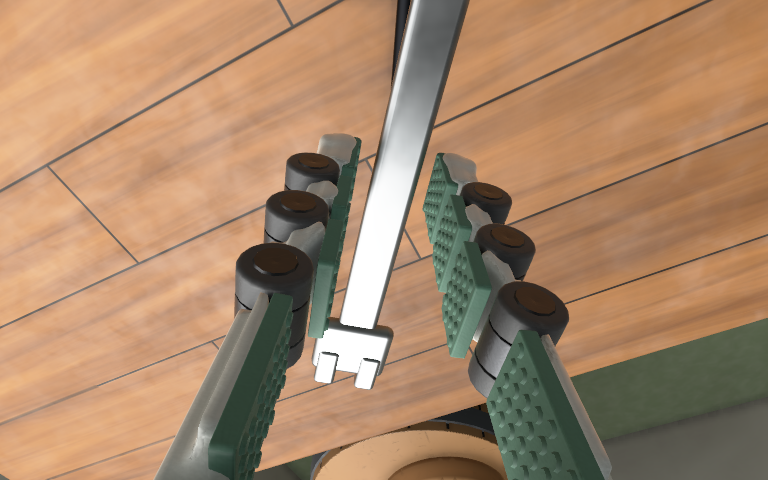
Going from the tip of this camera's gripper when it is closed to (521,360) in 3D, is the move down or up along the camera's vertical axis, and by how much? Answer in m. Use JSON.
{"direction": "down", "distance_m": 0.034}

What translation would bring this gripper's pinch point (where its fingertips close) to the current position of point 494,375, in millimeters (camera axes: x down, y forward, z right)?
(41, -48, 20)

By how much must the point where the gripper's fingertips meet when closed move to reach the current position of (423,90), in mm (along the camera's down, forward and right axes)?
(-33, -4, 9)

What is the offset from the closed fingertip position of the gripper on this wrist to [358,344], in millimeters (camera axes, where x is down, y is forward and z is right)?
(56, 51, -14)

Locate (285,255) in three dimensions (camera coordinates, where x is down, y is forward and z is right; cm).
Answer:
(0.3, 9.5, -1.9)

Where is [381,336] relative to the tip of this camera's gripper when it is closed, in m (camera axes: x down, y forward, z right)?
(0.052, 0.049, -0.004)

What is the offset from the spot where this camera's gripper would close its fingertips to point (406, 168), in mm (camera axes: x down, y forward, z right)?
(-12, 10, 4)

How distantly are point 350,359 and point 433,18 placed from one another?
5.36 inches

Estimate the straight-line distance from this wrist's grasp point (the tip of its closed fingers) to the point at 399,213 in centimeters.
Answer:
2.0

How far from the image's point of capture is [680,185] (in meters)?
0.436

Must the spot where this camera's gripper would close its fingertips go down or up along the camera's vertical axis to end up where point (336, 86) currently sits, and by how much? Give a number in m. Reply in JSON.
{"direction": "up", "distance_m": 0.113}

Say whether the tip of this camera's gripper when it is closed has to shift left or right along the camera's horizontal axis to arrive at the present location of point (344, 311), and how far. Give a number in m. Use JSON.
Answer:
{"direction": "left", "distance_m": 0.019}

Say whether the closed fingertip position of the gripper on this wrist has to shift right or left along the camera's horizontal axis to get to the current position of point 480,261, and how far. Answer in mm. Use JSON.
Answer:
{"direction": "right", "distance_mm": 19}

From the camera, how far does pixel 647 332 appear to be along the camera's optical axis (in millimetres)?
533

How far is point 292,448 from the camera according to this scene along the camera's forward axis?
25.70 inches

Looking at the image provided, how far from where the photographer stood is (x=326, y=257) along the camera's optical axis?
9.9cm

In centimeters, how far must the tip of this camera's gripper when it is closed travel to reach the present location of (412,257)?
33.4

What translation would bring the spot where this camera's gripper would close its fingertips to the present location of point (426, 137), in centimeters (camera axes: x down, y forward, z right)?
(-2.1, 0.4, 1.0)
